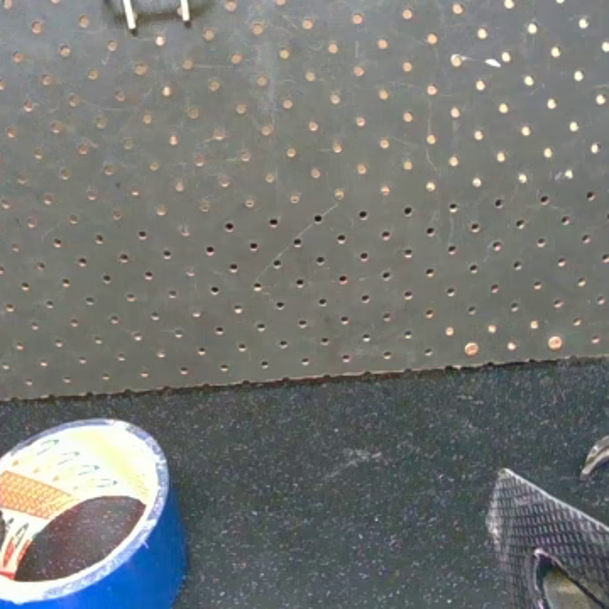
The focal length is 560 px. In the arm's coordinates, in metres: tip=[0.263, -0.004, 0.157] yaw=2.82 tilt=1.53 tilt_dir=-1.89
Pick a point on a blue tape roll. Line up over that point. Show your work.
Blue tape roll: at (134, 581)
Spot straight below the gripper: below the picture
Gap right in the picture ≈ -0.053 m
Gap up in the picture ≈ 0.055 m
Picture right, in the arm's axes = (cos(yaw), sin(yaw)) = (cos(2.82), sin(2.82)) = (-0.949, 0.316)
Picture up, in the arm's axes = (-sin(yaw), cos(yaw)) = (-0.316, -0.949)
Move = gap right × picture right + gap up × picture up = -0.053 × (-0.949, 0.316) + 0.055 × (-0.316, -0.949) = (0.033, -0.069) m
New position = tip + move = (0.263, -0.004) + (0.033, -0.069) = (0.296, -0.073) m
Distance to move = √(0.033² + (-0.069)²) = 0.076 m
Lined up already (within 0.02 m)? 0.076 ≥ 0.02, so no
